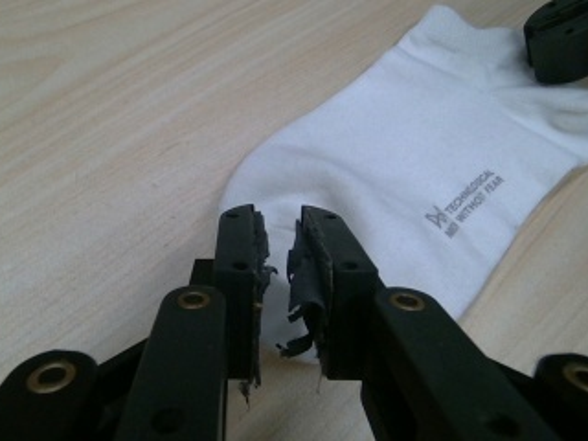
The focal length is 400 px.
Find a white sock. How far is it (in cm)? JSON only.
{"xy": [432, 153], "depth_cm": 14.5}
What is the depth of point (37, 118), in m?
0.14
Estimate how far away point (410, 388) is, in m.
0.05
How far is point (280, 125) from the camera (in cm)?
14.8
